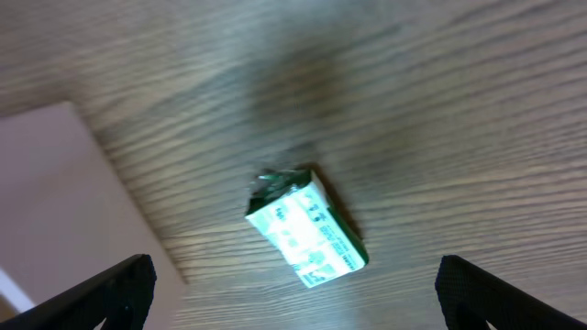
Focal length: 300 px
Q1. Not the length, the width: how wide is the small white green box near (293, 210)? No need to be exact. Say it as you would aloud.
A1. Fifty-two millimetres.

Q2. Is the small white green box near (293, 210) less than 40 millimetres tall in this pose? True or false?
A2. True.

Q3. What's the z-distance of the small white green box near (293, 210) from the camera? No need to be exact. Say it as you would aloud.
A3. Two hundred nine millimetres.

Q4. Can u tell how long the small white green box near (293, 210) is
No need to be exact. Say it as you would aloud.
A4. Ninety-six millimetres.

